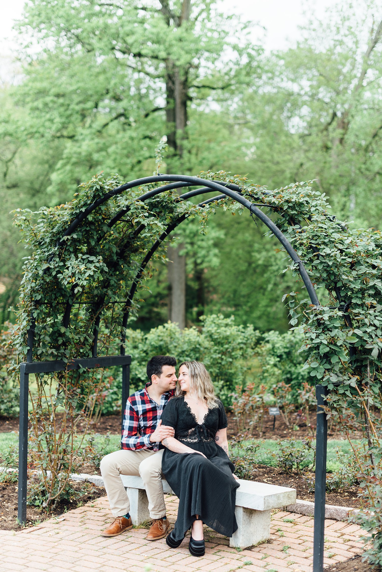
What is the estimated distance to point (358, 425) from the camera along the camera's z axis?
3.80 m

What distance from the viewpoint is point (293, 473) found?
5.49 meters

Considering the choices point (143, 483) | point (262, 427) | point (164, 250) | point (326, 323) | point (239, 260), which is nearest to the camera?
point (326, 323)

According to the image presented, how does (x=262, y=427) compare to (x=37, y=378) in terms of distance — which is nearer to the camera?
(x=37, y=378)

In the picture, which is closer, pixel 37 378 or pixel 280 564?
pixel 280 564

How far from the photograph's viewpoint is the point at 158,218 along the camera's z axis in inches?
199

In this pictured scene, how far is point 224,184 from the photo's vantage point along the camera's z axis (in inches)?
167

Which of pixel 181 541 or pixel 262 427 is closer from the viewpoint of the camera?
pixel 181 541

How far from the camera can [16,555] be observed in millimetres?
3820

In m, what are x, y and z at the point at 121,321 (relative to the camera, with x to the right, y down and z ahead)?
(-0.71, 0.36, 5.58)

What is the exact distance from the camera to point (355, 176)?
14.6 m

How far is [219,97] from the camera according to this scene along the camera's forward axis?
16.5 m

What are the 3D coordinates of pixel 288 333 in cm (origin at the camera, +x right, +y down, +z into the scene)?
(165, 80, 927)

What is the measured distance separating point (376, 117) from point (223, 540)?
11.7 m

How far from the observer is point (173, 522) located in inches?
175

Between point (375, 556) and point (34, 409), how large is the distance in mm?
3097

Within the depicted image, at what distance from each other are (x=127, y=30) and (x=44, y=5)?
248 cm

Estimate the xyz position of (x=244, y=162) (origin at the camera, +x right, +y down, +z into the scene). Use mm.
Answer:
(1720, -3952, 17453)

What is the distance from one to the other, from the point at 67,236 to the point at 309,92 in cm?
1343

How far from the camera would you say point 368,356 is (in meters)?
3.45

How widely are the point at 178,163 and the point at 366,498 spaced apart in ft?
39.1

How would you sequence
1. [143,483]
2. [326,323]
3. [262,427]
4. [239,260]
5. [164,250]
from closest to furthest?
[326,323] → [143,483] → [164,250] → [262,427] → [239,260]

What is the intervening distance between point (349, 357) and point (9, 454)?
12.9 feet
